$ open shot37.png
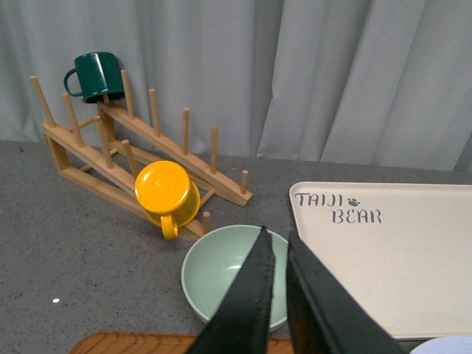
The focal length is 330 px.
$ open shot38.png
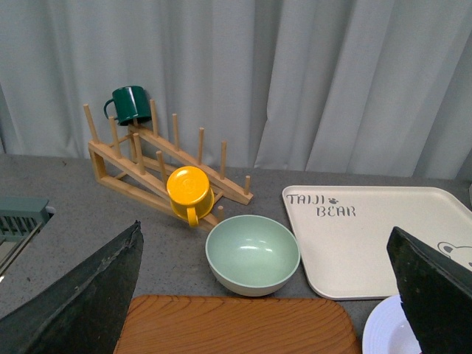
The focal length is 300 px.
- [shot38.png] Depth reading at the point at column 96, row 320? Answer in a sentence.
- From the lens, the point at column 96, row 320 is about 73 millimeters away.
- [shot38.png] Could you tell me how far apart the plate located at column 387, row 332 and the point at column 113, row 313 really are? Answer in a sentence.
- The point at column 113, row 313 lies at a distance from the plate located at column 387, row 332 of about 382 millimeters.
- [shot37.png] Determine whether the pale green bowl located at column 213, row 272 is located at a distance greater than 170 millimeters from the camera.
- yes
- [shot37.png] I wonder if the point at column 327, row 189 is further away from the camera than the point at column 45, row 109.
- yes
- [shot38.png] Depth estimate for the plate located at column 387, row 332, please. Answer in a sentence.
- The depth at the plate located at column 387, row 332 is 356 millimeters.
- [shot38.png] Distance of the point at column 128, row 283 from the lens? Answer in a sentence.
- Judging by eye, the point at column 128, row 283 is 88 millimeters from the camera.
